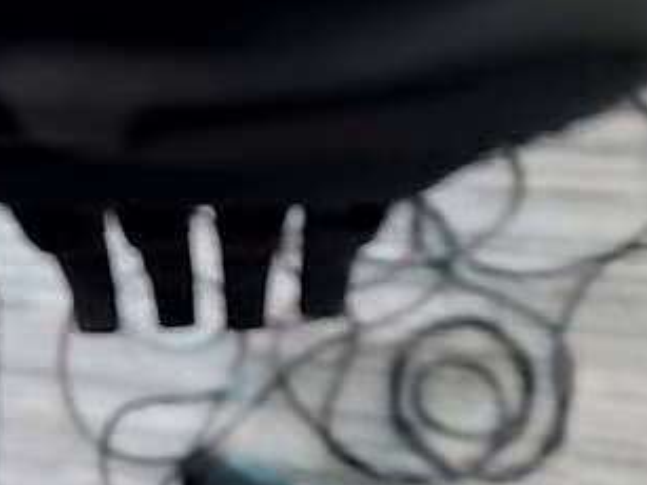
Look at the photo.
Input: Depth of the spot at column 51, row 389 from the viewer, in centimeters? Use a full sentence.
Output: From the viewpoint of this photo, the spot at column 51, row 389 is 58.6 centimeters away.
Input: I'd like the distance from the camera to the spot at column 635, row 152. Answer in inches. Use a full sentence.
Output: In camera coordinates, the spot at column 635, row 152 has a depth of 24.9 inches.
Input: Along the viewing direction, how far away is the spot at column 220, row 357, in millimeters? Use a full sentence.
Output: The distance from the camera to the spot at column 220, row 357 is 585 millimeters.
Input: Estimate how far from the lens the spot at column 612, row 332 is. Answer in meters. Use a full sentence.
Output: Looking through the camera, the spot at column 612, row 332 is about 0.561 meters away.
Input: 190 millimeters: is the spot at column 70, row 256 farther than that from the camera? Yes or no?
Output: no
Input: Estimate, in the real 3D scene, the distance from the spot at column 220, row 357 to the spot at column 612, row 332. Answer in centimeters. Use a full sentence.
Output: The segment joining the spot at column 220, row 357 and the spot at column 612, row 332 has a length of 34.2 centimeters.
